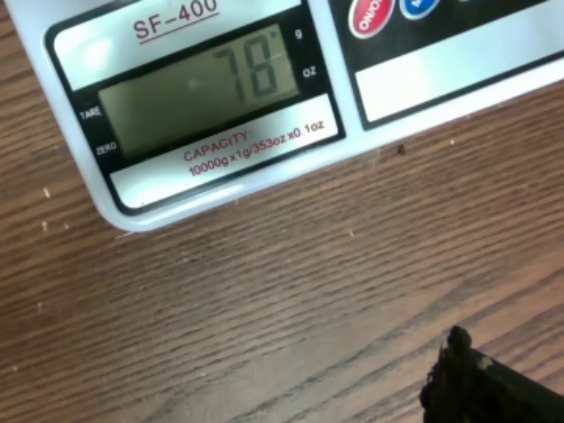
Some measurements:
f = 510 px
**Point (521, 294) closer than 0.3 m to the lens?**
Yes.

**Find the distance between point (2, 108) and the camera. Roughly is fine.**
The depth is 0.14 m.

**Next, the distance between point (194, 14) and point (2, 108). Roughly is fine.**
Just about 0.07 m.

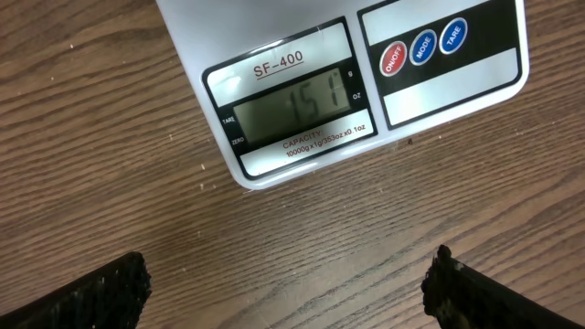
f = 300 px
**Point (15, 122) closer than 0.31 m to the lens?**
Yes.

**Find the distance between point (182, 164) and the camera. Roughly is fine.**
The depth is 0.16 m.

**Next, the distance between point (188, 299) and point (4, 223). Roughly is fine.**
Just about 0.11 m.

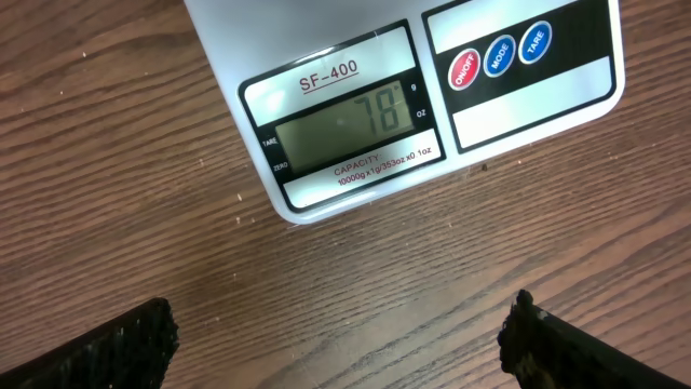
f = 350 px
**Point (538, 39) closer than 0.091 m to the lens?**
No.

**Find the distance between point (507, 81) and the camera. Roughly is fine.**
The depth is 0.14 m.

**Next, the distance between point (507, 81) and point (538, 39). Roughly is fine.**
Just about 0.02 m.

